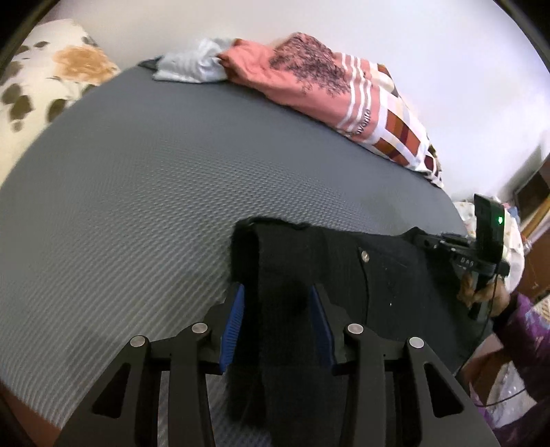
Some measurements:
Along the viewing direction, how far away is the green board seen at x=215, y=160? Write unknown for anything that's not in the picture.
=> unknown
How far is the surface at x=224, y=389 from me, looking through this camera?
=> 112 millimetres
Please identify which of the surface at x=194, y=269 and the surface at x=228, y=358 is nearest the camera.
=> the surface at x=228, y=358
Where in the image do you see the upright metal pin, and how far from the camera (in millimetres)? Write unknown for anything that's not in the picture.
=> unknown
